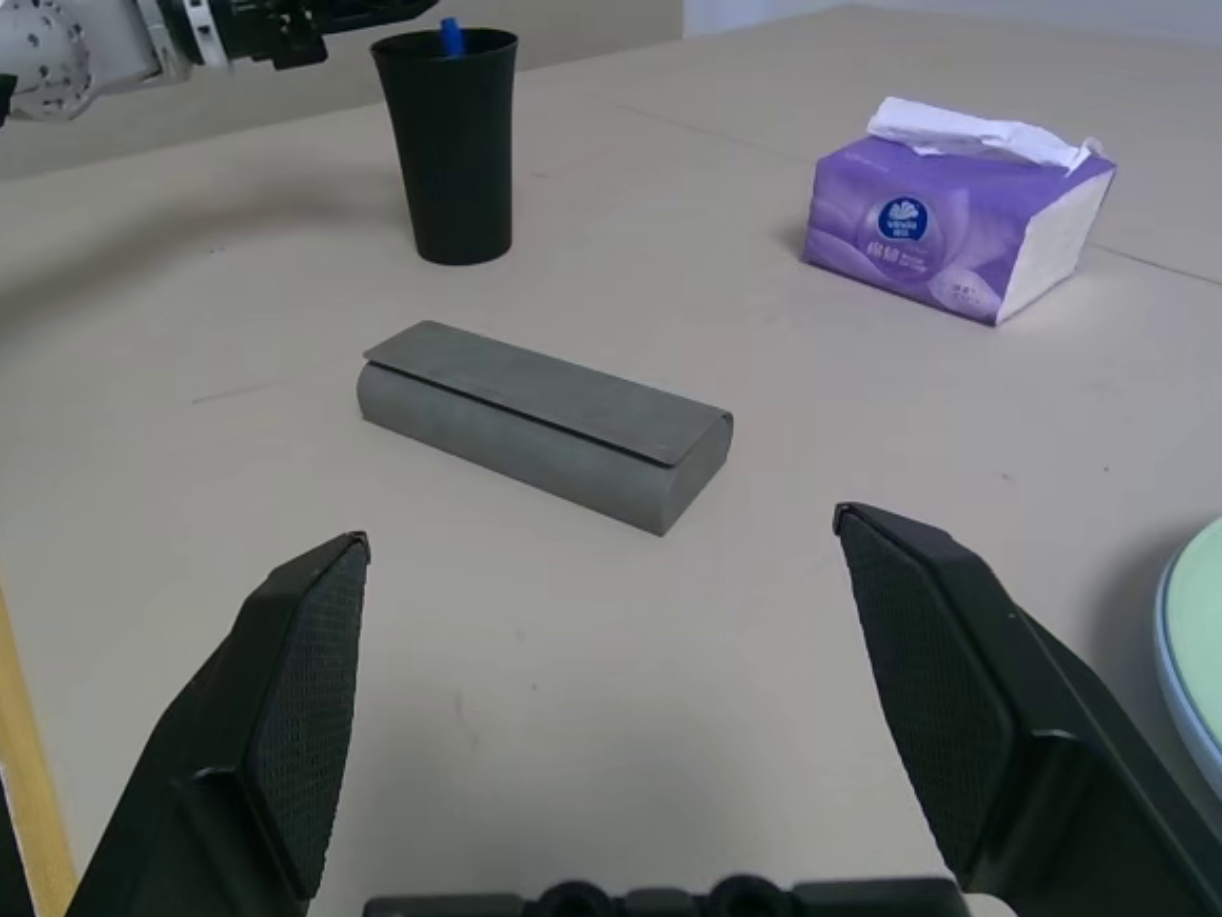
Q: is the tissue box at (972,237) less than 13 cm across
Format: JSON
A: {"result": true}
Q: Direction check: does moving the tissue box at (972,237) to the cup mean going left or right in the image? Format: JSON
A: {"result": "left"}
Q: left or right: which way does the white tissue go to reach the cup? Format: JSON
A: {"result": "left"}
